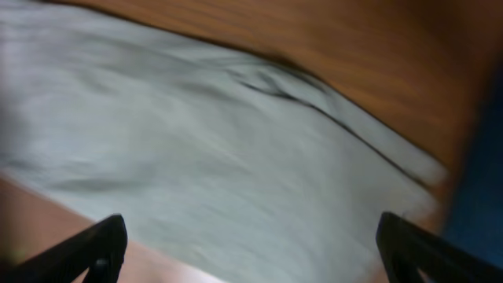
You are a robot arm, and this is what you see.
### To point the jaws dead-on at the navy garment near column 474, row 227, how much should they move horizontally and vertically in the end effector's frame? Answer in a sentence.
Move the gripper 29.6 cm to the right and 17.2 cm down.

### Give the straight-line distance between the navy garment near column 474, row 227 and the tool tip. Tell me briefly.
38.9 cm from the fingertips.

